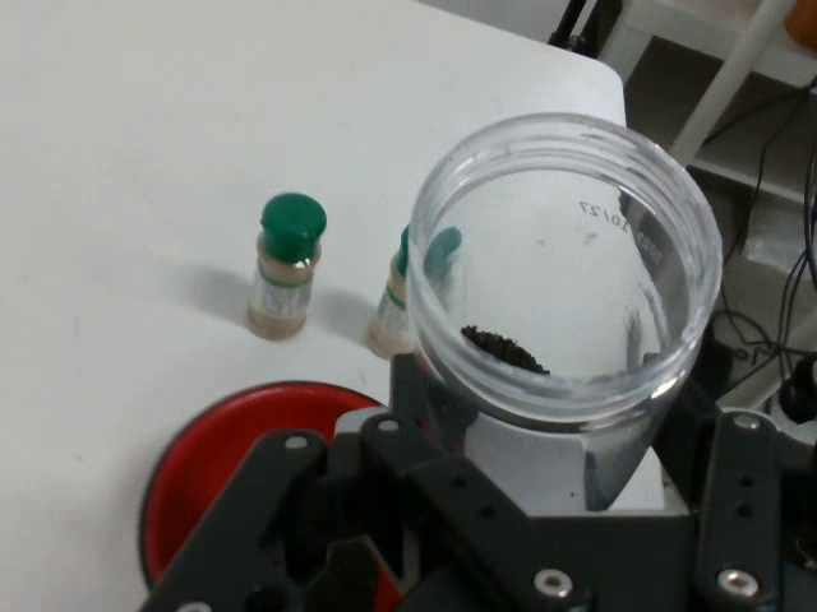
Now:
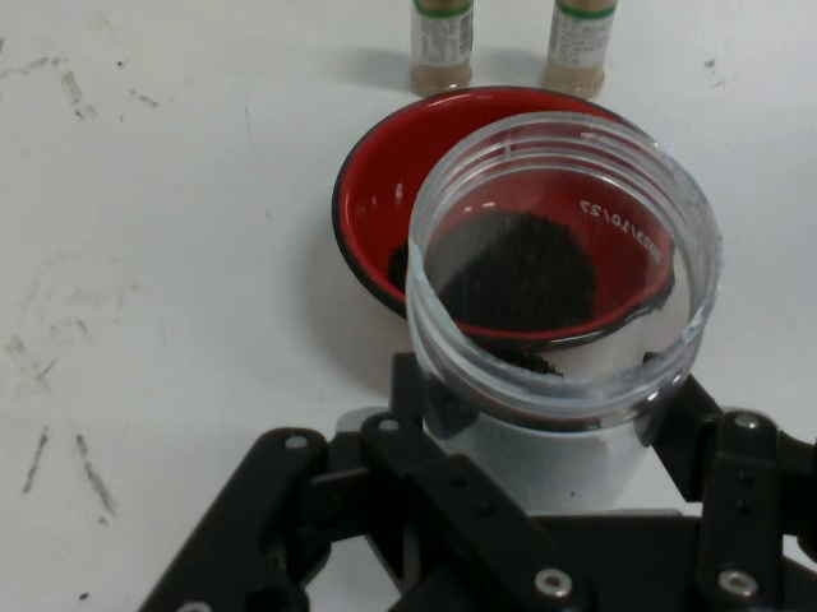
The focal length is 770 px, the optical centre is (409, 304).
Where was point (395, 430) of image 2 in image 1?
on the gripper
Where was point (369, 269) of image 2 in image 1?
hidden
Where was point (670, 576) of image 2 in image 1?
on the gripper
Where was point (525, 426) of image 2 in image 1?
moved
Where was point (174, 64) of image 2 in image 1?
[10, 257]
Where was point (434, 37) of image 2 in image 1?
[273, 298]
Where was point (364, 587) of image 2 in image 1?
out of view
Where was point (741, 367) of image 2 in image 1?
out of view
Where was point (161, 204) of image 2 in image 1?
out of view
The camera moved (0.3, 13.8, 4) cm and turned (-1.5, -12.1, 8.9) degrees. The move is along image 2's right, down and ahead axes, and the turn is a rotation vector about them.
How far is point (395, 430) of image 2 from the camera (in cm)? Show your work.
Same point in image 1: it moves with the camera, so can't triangulate
Depth ≈ 14.5 cm
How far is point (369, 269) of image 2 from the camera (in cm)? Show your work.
Same point in image 1: hidden, so can't triangulate
Depth ≈ 31.2 cm
